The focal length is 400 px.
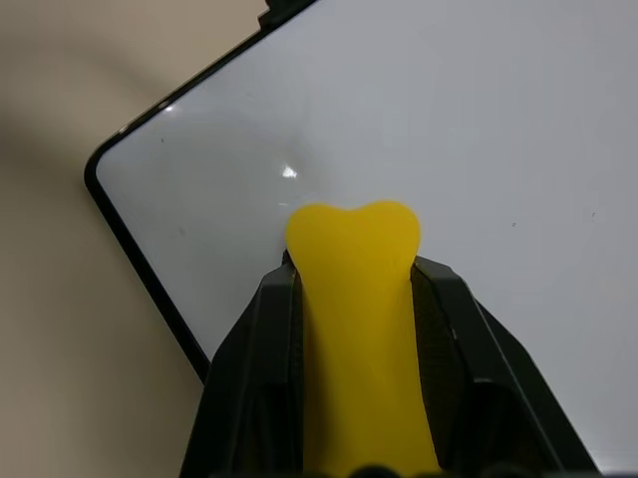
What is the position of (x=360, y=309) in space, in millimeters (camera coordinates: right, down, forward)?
(10, 16, 89)

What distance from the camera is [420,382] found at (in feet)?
0.270

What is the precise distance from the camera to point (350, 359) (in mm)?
85

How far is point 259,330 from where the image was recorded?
0.229ft

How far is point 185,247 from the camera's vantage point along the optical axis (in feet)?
0.408

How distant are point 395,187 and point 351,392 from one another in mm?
70

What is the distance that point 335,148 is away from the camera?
0.448 feet

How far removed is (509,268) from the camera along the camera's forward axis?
0.377 feet

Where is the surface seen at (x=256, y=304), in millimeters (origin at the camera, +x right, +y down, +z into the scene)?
(-11, 13, 77)

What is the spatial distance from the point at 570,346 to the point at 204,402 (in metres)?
0.098

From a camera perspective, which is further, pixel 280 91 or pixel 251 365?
pixel 280 91

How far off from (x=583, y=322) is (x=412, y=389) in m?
0.060

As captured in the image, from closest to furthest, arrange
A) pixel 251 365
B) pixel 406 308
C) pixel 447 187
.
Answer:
pixel 251 365 < pixel 406 308 < pixel 447 187

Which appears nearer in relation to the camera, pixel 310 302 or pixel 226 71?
pixel 310 302

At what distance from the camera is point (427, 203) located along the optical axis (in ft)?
0.411

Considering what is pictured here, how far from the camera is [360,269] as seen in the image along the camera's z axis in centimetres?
9.2

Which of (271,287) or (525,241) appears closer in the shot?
(271,287)

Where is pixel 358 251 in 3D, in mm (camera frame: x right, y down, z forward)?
(11, 3, 93)

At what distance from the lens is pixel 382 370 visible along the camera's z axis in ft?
0.274

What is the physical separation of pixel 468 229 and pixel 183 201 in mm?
92

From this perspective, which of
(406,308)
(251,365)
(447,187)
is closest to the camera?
(251,365)

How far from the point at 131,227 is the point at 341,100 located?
0.280 ft

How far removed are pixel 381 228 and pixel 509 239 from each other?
0.159 ft
